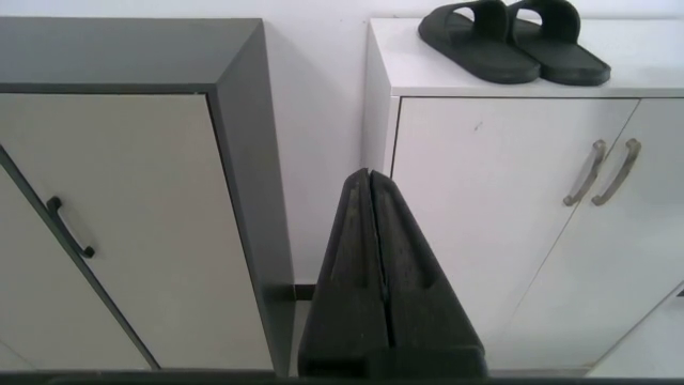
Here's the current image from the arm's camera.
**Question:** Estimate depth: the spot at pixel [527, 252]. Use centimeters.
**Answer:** about 61.7cm

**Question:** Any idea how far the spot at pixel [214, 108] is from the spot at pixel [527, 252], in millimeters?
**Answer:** about 561mm

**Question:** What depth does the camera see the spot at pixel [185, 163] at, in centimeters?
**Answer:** about 48.5cm

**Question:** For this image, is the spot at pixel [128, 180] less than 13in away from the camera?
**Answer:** no

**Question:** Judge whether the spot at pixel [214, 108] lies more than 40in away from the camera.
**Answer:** no

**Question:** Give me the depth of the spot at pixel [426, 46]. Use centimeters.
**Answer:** about 51.4cm

